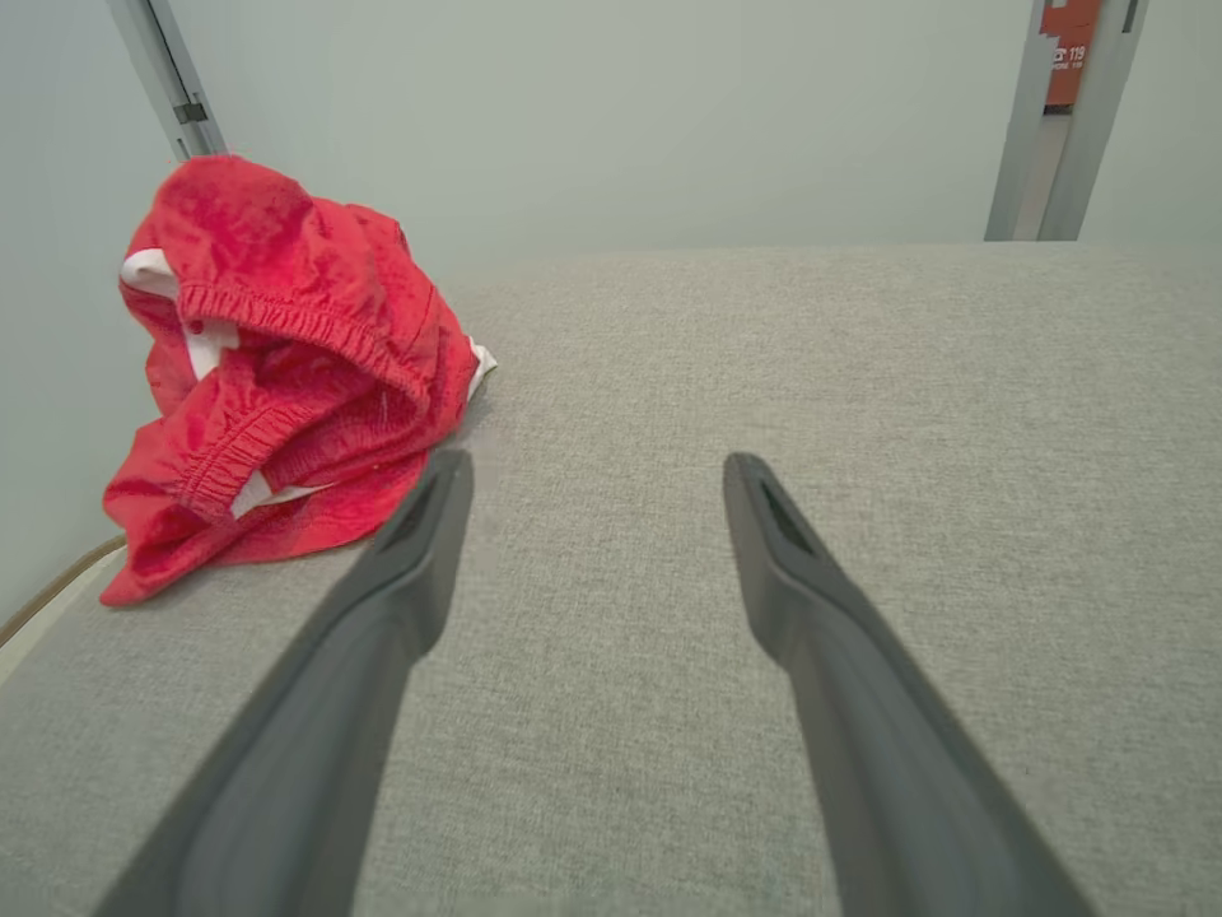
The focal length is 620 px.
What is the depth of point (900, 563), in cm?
21.8
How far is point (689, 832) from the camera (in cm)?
17.3
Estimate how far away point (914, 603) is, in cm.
20.7
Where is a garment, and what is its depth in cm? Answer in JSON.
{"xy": [320, 367], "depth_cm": 26.8}
